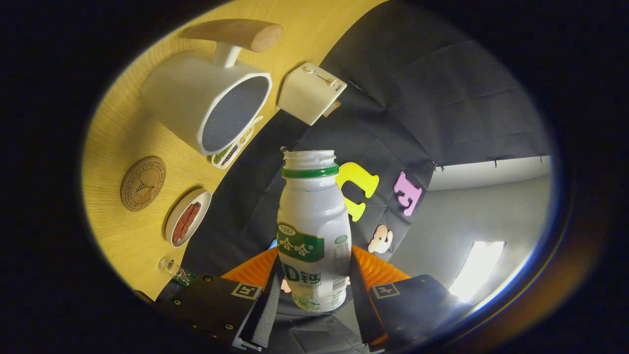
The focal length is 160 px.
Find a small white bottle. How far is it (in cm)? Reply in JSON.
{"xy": [313, 219], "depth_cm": 8.7}
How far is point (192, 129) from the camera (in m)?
0.065
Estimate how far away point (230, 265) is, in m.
0.479
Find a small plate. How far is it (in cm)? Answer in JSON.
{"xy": [199, 195], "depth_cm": 28.9}
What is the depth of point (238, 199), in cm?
51.8
